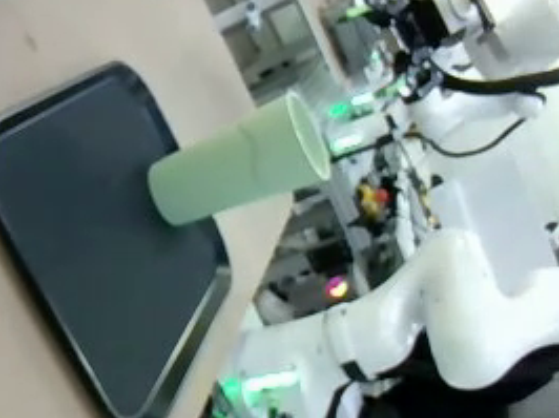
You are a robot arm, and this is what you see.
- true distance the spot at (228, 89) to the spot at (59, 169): 54cm
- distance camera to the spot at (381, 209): 268cm
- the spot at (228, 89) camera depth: 109cm
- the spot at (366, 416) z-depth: 258cm
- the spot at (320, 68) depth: 278cm
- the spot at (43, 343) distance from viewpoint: 49cm
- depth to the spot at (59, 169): 59cm
